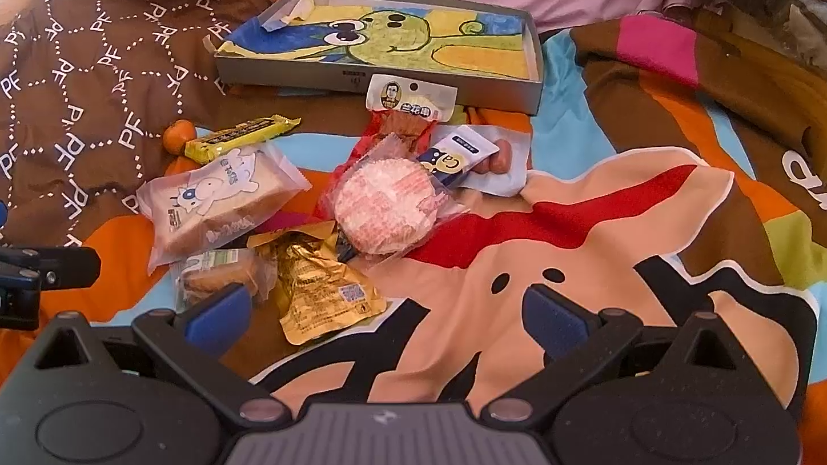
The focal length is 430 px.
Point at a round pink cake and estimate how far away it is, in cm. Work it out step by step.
Pixel: (385, 208)
Edge pixels: (347, 239), (425, 169)
Size in pixels = √((425 - 347)² + (239 - 169)²) = 105 px
Real size ≈ 7.2 cm
Depth = focal length × real size / size in pixels = 430 × 7.2 / 105 = 29.5 cm
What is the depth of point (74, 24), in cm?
39.6
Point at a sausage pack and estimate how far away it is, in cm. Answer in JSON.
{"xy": [501, 157], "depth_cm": 32.6}
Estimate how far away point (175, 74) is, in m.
0.409
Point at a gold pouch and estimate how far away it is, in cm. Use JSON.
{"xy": [322, 291], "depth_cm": 24.3}
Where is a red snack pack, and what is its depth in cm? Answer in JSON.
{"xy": [405, 113], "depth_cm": 36.7}
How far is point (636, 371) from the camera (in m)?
0.075
